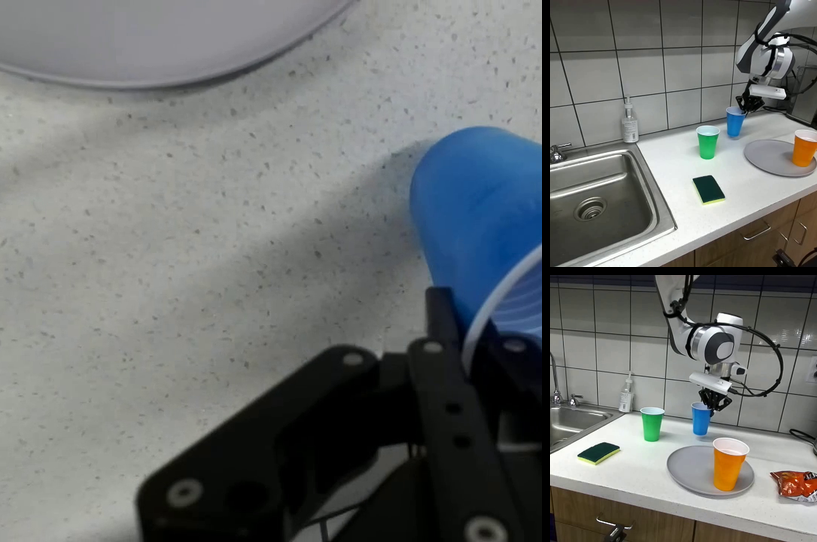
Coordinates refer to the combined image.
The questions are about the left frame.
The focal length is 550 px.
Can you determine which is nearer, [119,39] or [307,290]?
[119,39]

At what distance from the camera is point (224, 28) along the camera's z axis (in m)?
0.21

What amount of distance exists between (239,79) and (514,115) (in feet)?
0.43

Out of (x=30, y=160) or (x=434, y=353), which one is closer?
(x=434, y=353)

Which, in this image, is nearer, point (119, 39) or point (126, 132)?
point (119, 39)

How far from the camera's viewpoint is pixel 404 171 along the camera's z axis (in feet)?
0.86

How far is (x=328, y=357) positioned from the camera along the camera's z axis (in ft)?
0.40

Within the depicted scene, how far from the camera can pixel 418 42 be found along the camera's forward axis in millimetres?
229

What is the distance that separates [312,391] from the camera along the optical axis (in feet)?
0.36

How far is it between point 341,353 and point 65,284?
20.4 cm

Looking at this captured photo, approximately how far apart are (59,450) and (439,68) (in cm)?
30.9

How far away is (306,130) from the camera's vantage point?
0.25 metres

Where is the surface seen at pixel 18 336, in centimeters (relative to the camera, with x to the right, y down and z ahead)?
(-12.9, 3.4, 30.6)

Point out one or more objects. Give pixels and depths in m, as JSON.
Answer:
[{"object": "cup", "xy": [494, 200], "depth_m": 0.154}]

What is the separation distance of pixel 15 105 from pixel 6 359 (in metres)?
0.14

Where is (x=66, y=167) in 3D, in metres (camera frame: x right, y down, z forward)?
(-0.088, -0.045, 0.254)

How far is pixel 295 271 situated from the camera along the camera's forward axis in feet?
0.96

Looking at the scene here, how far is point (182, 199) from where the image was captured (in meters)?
0.27
